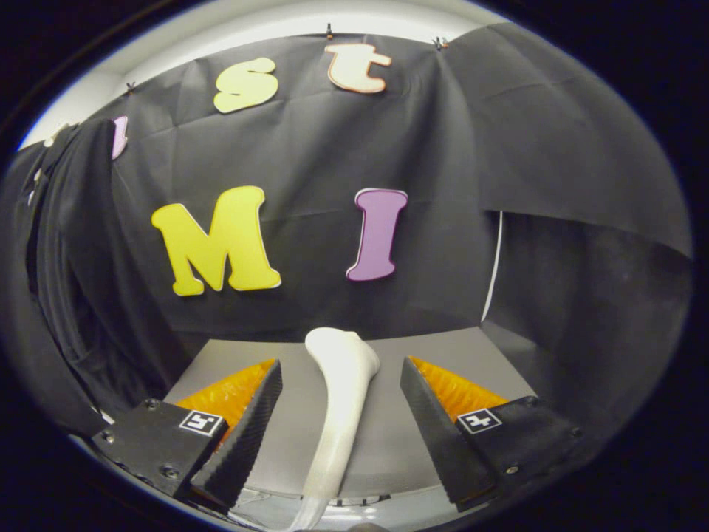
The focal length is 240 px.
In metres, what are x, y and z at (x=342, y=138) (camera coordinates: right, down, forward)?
(-0.027, -0.369, 0.532)

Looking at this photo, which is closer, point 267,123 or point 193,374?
point 193,374

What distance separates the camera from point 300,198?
569 millimetres

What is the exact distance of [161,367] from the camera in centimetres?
24.9

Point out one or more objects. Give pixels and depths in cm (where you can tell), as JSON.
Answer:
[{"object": "white garment steamer", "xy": [342, 391], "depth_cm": 23.2}, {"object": "grey table", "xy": [501, 369], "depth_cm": 30.1}, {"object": "dark garment", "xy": [67, 244]}, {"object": "black side wall", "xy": [588, 295]}]

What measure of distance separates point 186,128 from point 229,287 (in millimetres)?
552

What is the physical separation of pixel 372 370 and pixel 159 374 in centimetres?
33.3

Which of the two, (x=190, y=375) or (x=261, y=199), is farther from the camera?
(x=261, y=199)

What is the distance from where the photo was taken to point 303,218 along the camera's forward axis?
58.6cm

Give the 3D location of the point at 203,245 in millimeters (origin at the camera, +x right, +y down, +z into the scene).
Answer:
(-402, -67, 557)

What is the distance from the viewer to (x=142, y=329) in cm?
22.4

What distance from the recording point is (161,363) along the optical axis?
250 mm

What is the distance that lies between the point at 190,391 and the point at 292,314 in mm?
417

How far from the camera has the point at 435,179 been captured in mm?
608

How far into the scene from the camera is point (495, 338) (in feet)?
2.186

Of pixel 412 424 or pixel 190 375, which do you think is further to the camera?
pixel 190 375

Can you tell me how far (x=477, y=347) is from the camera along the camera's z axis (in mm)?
366

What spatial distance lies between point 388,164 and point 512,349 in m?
0.718
